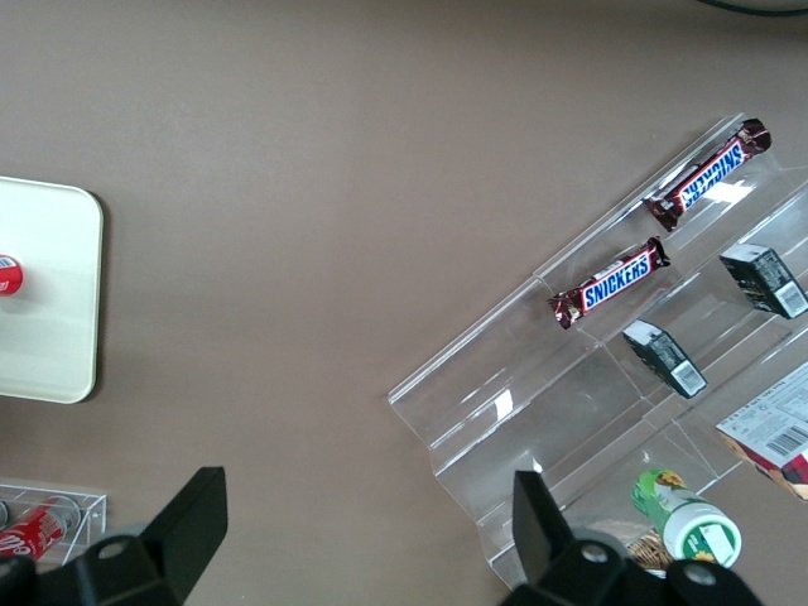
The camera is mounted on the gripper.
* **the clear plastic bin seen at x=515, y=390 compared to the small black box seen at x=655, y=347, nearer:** small black box
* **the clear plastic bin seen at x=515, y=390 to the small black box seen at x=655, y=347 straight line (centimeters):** 18.1
